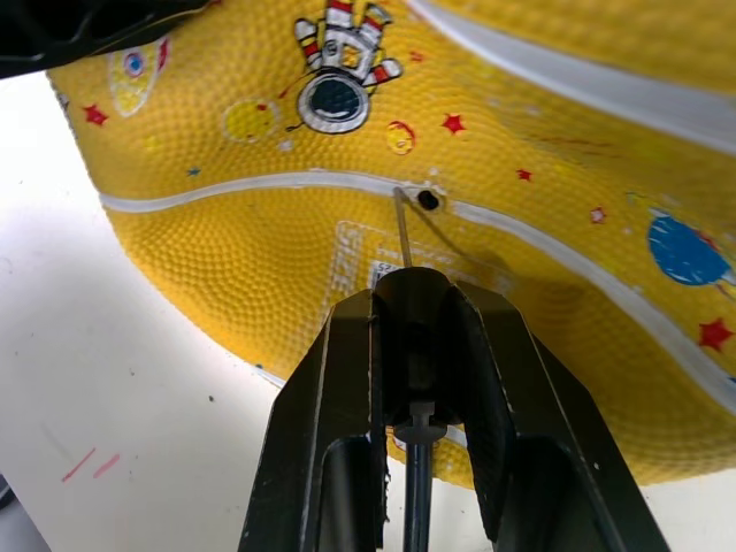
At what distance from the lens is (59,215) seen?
0.756 ft

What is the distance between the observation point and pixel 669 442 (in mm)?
79

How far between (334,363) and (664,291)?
6.0 centimetres

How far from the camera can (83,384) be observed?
213 mm

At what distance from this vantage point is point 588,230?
89 mm

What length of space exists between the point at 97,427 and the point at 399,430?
0.603ft

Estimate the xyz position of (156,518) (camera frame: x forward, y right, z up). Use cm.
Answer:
(19.4, -9.2, -10.7)

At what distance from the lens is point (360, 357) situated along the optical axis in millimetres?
71

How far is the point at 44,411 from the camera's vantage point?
21.5 centimetres

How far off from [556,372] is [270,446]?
0.142 feet

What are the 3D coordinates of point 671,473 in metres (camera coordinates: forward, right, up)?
(0.080, 0.055, -0.036)

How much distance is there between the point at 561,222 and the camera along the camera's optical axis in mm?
93

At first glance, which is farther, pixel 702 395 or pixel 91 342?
pixel 91 342

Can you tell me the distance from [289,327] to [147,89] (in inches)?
2.57

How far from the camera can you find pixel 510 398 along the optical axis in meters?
0.063

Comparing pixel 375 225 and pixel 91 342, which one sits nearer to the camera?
pixel 375 225

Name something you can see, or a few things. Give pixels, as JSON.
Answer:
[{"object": "needle", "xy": [401, 228]}]

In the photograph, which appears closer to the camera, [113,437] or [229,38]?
[229,38]
